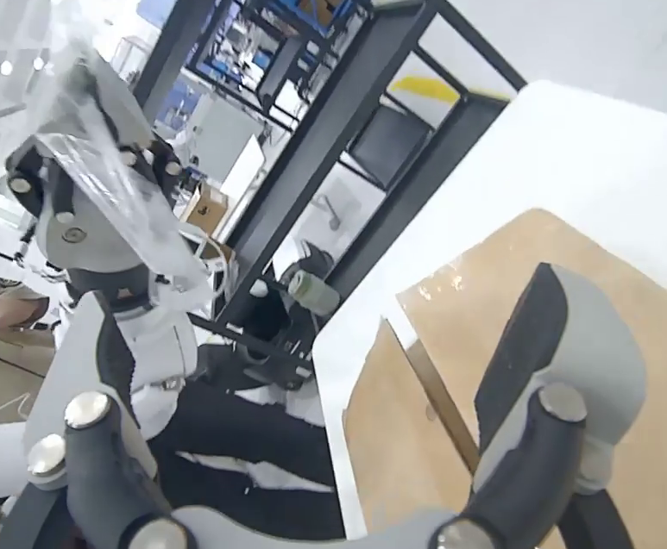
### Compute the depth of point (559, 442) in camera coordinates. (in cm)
7.1 centimeters

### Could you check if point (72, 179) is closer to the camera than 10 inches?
yep

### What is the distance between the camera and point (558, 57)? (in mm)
1300 millimeters

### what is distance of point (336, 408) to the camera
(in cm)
64.6 centimeters

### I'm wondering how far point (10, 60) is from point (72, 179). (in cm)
614.0 centimeters

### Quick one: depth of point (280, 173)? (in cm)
100.9 centimeters

